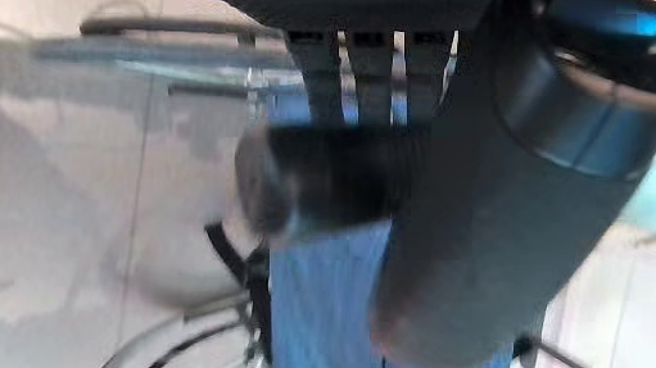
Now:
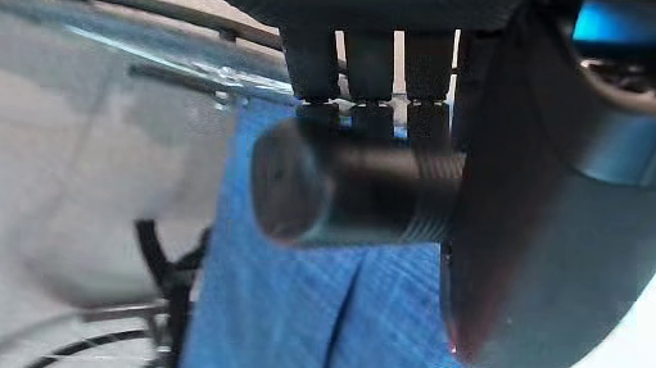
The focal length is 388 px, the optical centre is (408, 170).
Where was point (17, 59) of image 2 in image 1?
[67, 100]
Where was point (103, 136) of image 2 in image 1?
[159, 154]
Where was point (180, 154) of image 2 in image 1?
[229, 156]
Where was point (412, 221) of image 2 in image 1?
moved
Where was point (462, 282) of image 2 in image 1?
on the gripper
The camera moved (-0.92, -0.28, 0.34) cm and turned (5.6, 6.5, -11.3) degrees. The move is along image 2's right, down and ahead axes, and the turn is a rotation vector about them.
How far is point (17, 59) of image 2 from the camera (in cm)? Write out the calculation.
Match in image 1: (67, 100)
Lens distortion: small
With the camera's turn undone = (67, 100) rotated by (-5.6, -6.5, 11.3) degrees = (9, 57)
Parallax in x = 9 - 17 = -8 px, too small to triangulate
Estimated depth ≈ 54.1 cm
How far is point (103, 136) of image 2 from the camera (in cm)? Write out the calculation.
Match in image 1: (159, 154)
Lens distortion: small
With the camera's turn undone = (159, 154) rotated by (-5.6, -6.5, 11.3) degrees = (99, 135)
Parallax in x = 99 - 103 = -4 px, too small to triangulate
Estimated depth ≈ 63.3 cm
